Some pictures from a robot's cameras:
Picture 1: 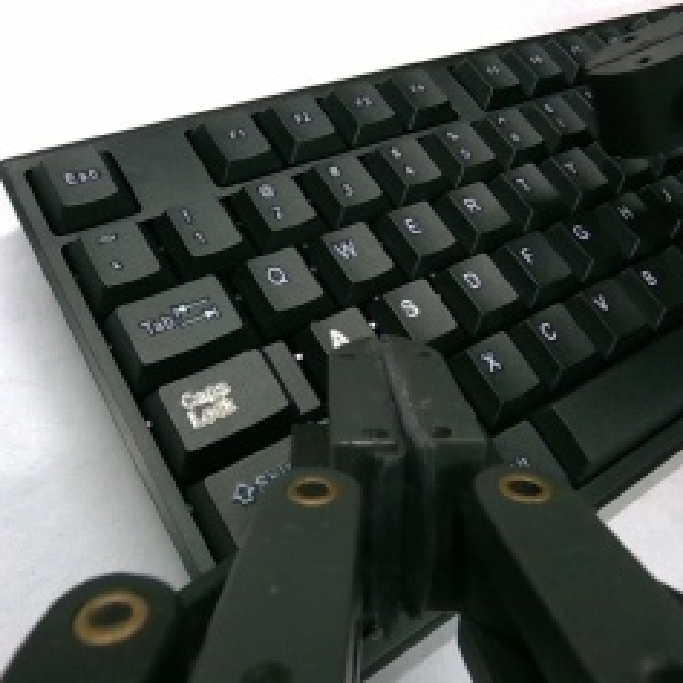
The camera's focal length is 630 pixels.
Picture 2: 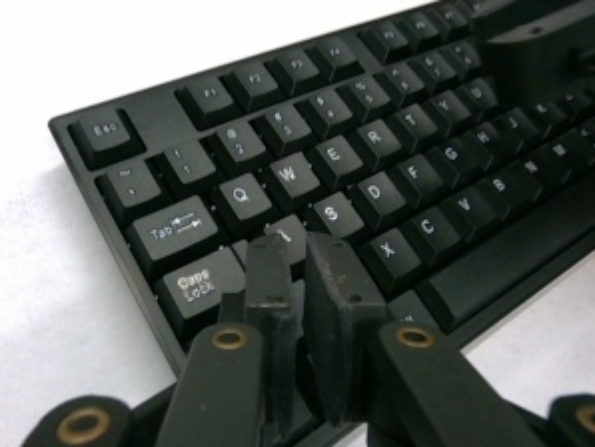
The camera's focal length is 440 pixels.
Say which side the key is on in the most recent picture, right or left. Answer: left
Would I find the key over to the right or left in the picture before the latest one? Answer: left
